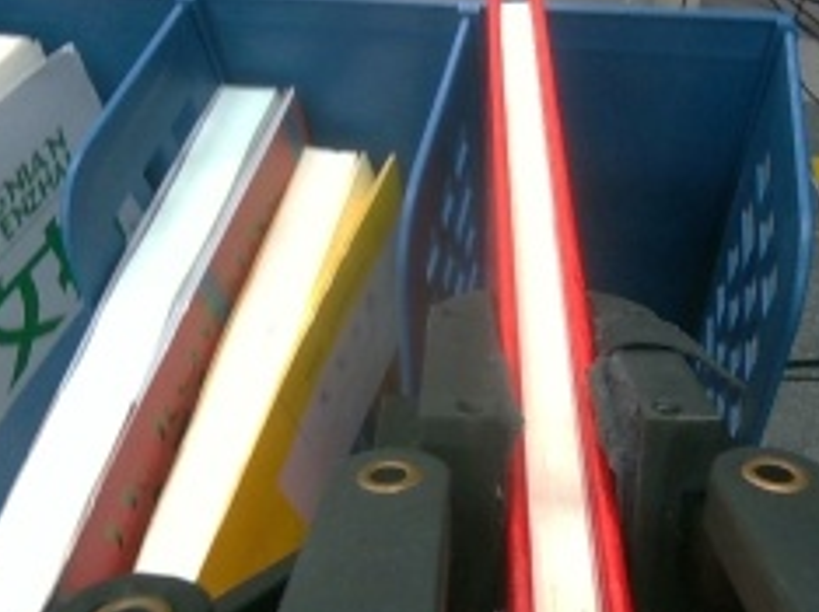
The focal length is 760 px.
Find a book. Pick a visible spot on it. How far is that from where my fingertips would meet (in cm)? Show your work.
Where the fingertips would meet: at (524, 345), depth ≈ 11.2 cm
Book: at (75, 515), depth ≈ 15.6 cm
Ahead = object depth - fingertip depth = 15.6 - 11.2 = 4.4 cm
Right of the fingertips ≈ -8.9 cm
Down from the fingertips ≈ 3.8 cm
Distance = √(ahead² + right² + down²) = √(4.4² + (-8.9)² + 3.8²) = 10.6 cm
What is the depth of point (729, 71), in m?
0.207
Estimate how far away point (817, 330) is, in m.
1.214
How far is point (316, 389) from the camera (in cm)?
21.8
